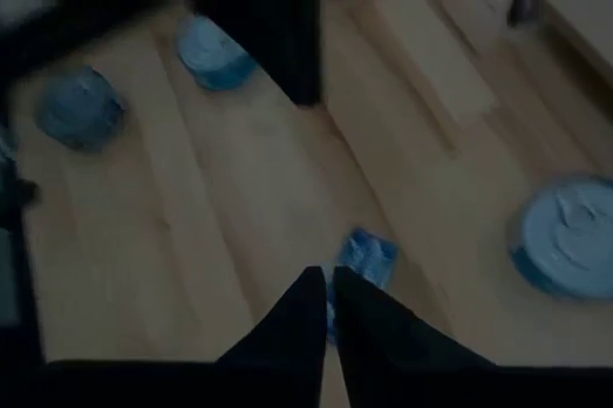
Operator: How much distance separates the camera from the silver-lidded can at pixel <585, 235>, in metres? Format: JSON
Robot: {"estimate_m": 0.260}
Operator: Which side of the fingers is the silver-lidded can at pixel <585, 235> on, and how far over, in metres? Format: JSON Positive means right.
Robot: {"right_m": 0.190}
